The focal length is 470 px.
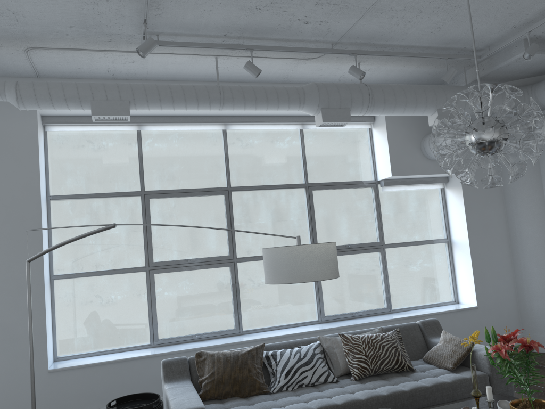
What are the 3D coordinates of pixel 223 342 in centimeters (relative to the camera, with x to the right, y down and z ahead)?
(-49, 136, 466)

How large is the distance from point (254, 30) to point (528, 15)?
232 cm

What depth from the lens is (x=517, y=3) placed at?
376 centimetres

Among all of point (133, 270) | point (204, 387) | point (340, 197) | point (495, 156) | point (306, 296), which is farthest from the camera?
point (340, 197)

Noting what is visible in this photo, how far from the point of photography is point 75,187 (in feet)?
57.0

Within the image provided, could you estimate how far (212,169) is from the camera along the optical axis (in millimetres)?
22290

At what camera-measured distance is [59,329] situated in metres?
15.5

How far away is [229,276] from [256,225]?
9.89 feet

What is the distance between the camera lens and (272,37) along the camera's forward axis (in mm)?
3961

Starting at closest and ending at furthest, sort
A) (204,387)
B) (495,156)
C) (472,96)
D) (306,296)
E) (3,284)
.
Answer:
(495,156) < (472,96) < (204,387) < (3,284) < (306,296)

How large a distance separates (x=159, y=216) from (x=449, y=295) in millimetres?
17558

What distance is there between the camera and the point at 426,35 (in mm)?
4202

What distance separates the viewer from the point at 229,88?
418 centimetres

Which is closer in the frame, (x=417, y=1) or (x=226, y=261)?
(x=417, y=1)

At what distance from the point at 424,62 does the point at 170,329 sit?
51.3 feet

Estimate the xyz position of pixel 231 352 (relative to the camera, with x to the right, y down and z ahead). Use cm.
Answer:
(-32, 115, 366)

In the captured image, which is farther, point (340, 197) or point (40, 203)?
point (340, 197)

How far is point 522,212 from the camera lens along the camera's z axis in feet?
18.4

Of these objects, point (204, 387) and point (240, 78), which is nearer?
point (204, 387)

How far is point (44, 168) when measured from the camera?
4551mm

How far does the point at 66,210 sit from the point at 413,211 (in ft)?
59.9

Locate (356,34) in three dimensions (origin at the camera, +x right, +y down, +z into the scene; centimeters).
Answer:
(72, -146, 406)

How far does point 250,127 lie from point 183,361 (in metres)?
2.66
